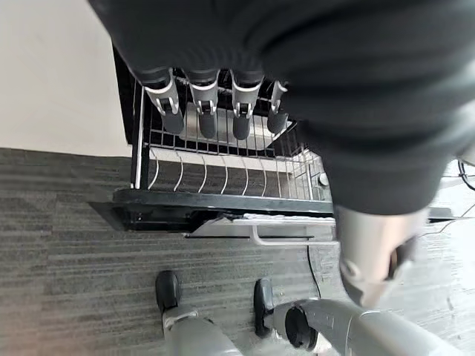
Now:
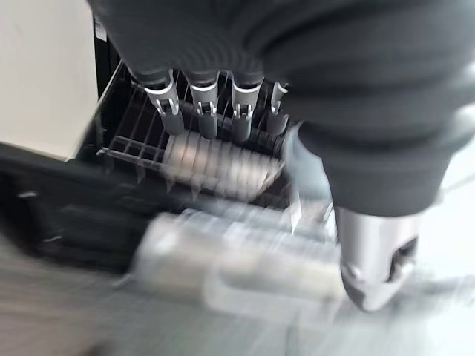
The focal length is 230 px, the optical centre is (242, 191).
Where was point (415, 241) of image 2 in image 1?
on the gripper
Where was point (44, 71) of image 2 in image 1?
[63, 65]
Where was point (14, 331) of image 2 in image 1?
[110, 269]
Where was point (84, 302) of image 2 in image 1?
[151, 242]
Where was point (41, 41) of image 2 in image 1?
[54, 40]
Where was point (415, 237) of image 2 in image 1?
on the gripper
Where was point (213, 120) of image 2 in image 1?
on the gripper
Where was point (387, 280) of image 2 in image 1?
on the gripper
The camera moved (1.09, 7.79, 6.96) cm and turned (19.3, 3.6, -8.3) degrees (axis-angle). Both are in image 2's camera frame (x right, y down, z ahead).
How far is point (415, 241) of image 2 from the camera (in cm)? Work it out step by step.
Match in image 1: it moves with the camera, so can't triangulate
Depth ≈ 7.3 cm
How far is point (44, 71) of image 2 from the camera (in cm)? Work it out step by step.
Match in image 1: (63, 65)
Lens distortion: small
With the camera's turn undone = (63, 65) rotated by (-19.3, -3.6, 8.3) degrees = (78, 127)
Disparity in y = 127 - 71 = 56 px
Pixels from centre = 127 - 191 = -64 px
Depth = (focal length × move down - pixels from centre × move ahead) / disparity = (230 × 7.79 - (-64) × 6.96) / 56 = (1791.7 - (-445.44)) / 56 = 2237.14 / 56 = 39.9 cm
